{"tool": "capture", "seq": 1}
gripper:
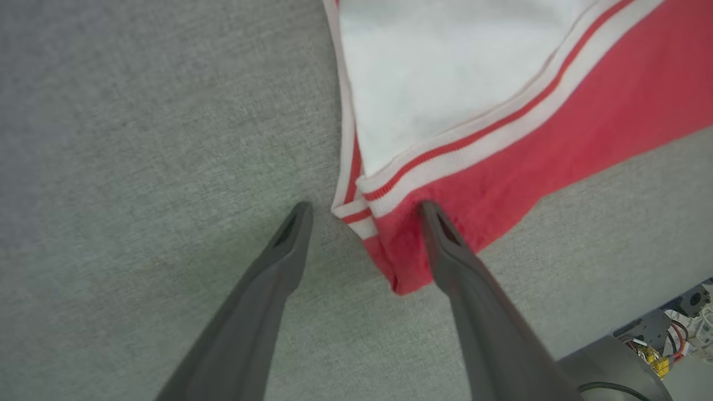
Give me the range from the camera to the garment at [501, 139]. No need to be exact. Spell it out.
Four inches
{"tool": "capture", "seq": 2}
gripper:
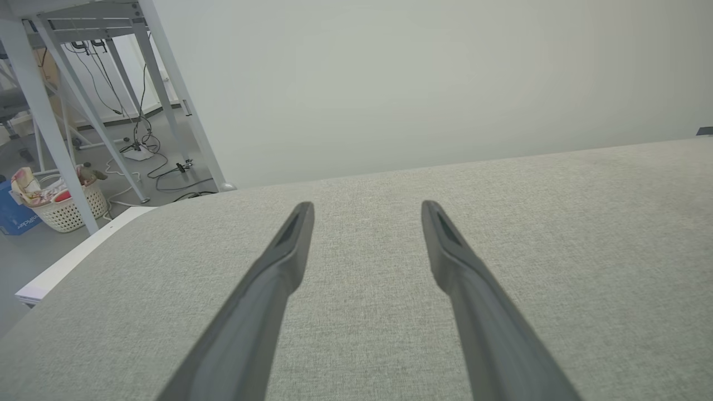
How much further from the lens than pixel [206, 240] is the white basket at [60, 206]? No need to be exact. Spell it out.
Twenty-nine inches
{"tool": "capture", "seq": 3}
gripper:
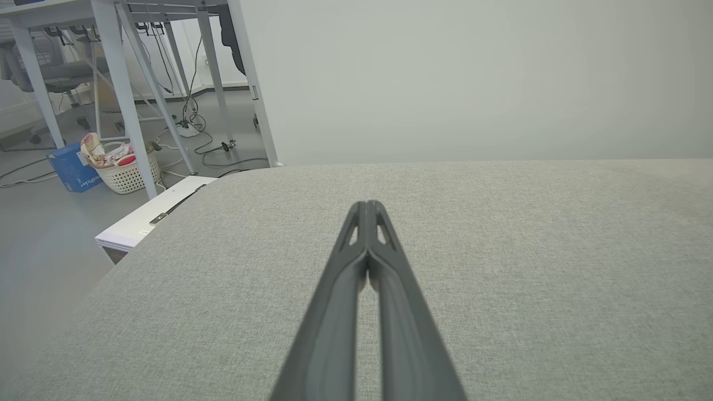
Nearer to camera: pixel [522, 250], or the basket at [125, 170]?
Pixel [522, 250]
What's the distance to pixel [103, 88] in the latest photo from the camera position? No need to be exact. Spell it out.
Seventy-nine inches
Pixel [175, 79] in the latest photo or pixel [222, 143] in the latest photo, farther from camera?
Pixel [175, 79] in the latest photo
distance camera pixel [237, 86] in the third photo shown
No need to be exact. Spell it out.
One hundred fifteen inches
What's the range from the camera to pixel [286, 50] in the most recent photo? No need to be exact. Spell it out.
Twenty-five inches
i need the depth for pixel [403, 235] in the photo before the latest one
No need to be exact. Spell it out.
Eleven inches
